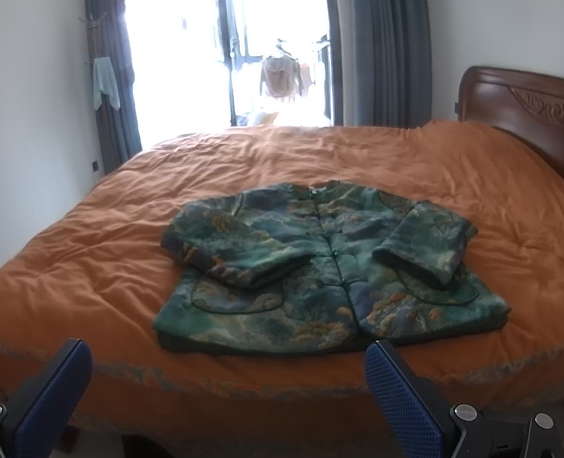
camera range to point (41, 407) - 60 mm
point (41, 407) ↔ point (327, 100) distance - 3200 mm
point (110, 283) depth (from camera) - 512 mm
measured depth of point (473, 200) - 933 mm
